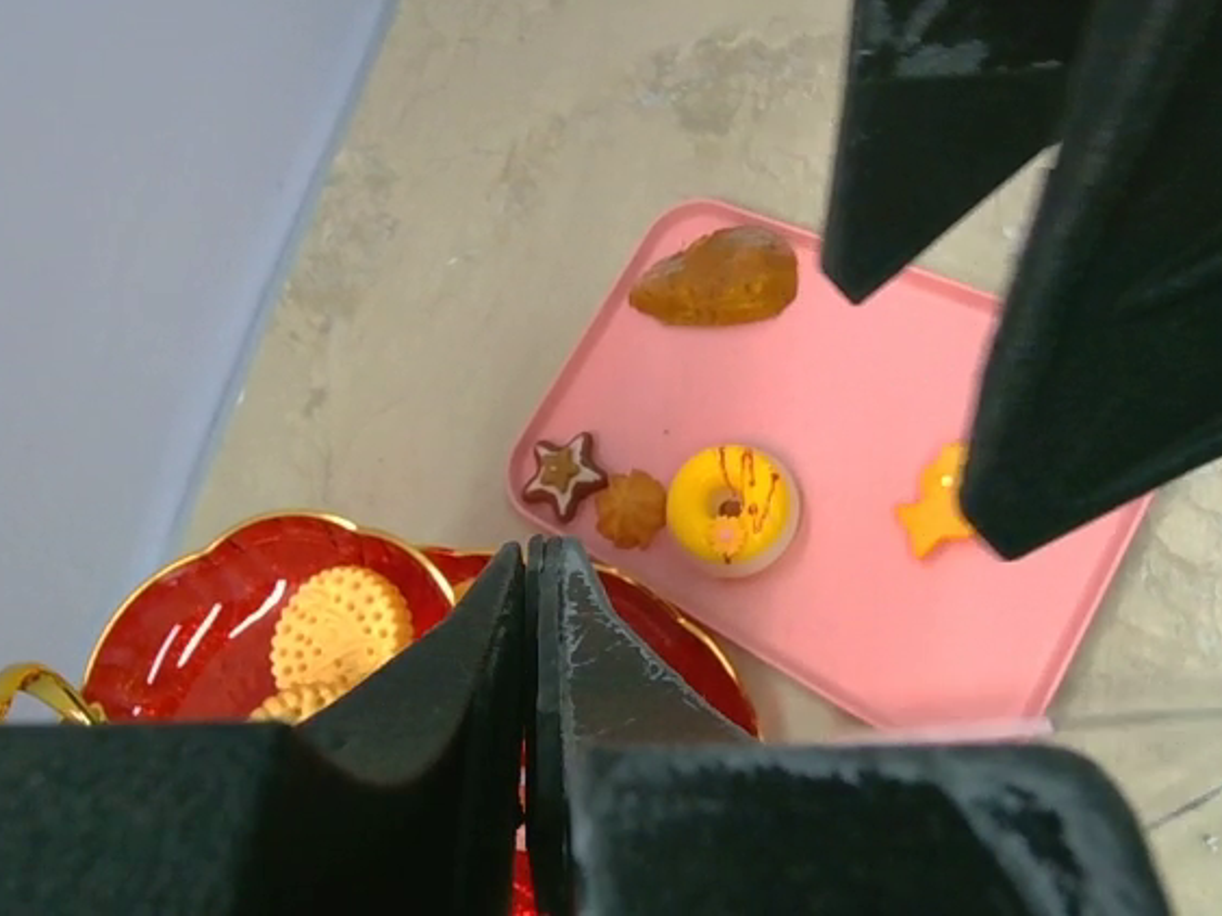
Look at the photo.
How wide is the doughnut at (x=734, y=493) from the gripper's point of view? Use metres. about 0.067 m
Depth reading at the pink tray? Use metres. about 0.438 m
Please tell me whether the round dotted biscuit at (x=344, y=624) or the doughnut at (x=734, y=493) is farther from the camera. the doughnut
